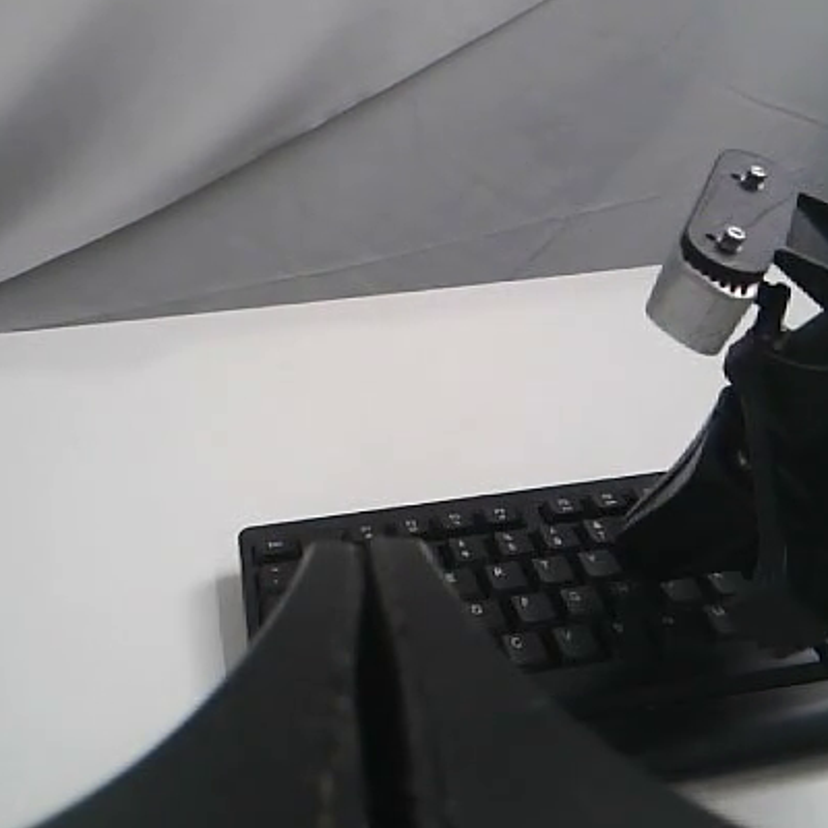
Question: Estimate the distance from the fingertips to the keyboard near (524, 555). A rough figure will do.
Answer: 11 in

